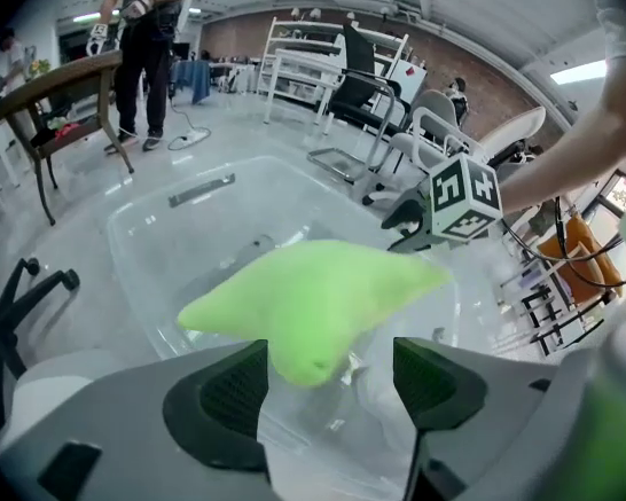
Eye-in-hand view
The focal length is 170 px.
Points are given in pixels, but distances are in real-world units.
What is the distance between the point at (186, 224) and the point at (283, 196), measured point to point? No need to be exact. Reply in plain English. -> The real-world distance between the point at (186, 224) and the point at (283, 196) is approximately 27 cm.
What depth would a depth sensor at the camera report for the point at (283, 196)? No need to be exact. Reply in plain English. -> The point at (283, 196) lies at roughly 51 cm from the camera.
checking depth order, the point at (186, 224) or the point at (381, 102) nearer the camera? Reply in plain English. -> The nearer to the camera, of the point at (186, 224) and the point at (381, 102), is the point at (186, 224).
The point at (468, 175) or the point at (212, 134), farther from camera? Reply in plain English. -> Comparing the point at (212, 134) and the point at (468, 175), the more distant object is the point at (212, 134).
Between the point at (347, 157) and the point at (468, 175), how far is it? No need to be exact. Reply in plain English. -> The distance separating the point at (468, 175) and the point at (347, 157) is roughly 147 cm.
